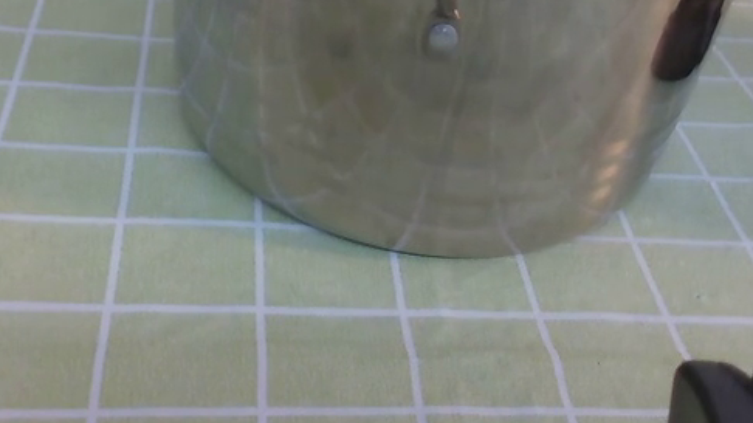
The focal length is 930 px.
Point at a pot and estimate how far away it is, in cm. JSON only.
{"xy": [448, 13], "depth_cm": 26.3}
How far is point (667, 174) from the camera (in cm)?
41.2
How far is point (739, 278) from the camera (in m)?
0.366
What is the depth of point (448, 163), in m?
0.308
